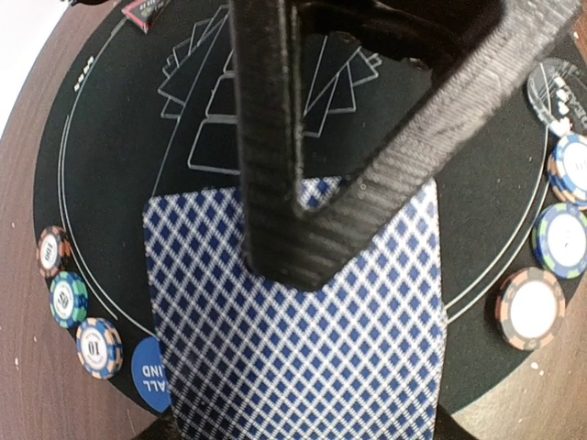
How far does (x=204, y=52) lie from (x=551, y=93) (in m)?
0.242

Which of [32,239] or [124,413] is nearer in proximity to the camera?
[124,413]

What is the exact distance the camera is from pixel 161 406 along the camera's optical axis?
0.151 metres

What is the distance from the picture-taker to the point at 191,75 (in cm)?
19.5

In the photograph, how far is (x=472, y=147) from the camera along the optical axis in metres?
0.147

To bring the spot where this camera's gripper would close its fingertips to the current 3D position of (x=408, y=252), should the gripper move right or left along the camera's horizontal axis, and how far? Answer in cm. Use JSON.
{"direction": "right", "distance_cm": 2.0}

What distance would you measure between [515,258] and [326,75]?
15.0cm

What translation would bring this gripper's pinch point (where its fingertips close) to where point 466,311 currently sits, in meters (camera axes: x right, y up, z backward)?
(0.080, 0.013, -0.041)

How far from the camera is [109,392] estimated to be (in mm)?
167

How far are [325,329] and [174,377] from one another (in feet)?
0.117

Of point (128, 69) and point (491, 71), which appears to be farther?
point (128, 69)

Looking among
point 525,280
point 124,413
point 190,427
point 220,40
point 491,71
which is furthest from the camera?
point 220,40

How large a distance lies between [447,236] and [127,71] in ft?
0.897

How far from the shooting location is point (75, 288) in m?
0.172

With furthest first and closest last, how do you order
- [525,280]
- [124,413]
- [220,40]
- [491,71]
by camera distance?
[220,40], [124,413], [525,280], [491,71]

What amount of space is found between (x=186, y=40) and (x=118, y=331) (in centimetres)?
22.3

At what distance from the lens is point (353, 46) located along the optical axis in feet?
0.569

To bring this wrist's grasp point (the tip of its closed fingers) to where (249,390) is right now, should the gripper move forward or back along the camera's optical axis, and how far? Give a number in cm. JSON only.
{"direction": "back", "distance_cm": 3.4}

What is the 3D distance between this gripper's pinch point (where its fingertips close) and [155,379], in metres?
0.113

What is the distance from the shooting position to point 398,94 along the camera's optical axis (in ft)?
0.528

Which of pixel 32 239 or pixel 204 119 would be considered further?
pixel 32 239

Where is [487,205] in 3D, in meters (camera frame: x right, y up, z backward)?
(0.096, 0.012, -0.140)

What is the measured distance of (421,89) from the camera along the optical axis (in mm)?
158

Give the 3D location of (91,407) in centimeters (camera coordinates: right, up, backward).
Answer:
(-15.8, -13.4, -16.8)

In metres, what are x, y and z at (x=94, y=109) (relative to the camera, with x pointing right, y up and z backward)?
(-0.182, 0.105, -0.215)

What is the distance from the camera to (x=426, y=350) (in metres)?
0.059

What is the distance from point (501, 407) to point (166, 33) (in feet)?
1.174
